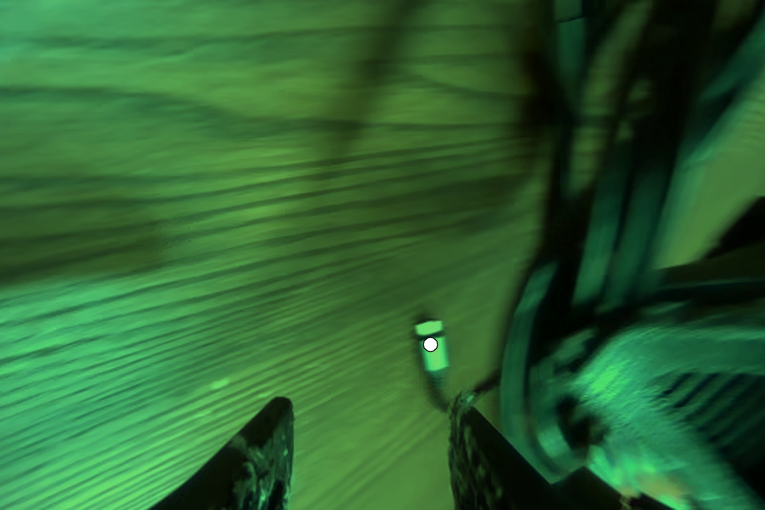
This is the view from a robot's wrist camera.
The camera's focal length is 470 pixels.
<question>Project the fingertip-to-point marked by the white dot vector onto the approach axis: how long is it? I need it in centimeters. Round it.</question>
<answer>10cm</answer>
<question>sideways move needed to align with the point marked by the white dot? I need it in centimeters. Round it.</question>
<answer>2cm right</answer>
